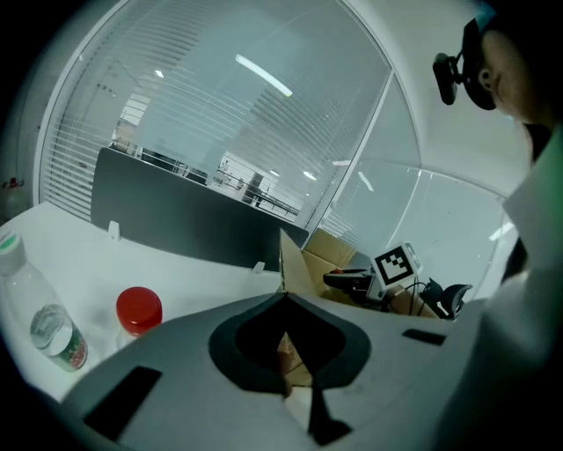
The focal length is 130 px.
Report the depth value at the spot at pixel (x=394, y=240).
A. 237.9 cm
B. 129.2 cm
B. 129.2 cm

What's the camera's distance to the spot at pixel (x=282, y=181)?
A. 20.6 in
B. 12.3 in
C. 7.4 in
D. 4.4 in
A. 20.6 in

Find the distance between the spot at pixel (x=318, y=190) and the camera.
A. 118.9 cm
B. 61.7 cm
B. 61.7 cm

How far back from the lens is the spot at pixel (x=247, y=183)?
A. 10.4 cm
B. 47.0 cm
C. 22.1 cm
B. 47.0 cm

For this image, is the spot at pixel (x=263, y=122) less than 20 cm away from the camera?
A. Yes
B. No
B. No

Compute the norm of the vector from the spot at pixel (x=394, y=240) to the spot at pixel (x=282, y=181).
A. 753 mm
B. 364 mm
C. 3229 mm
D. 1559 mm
D. 1559 mm

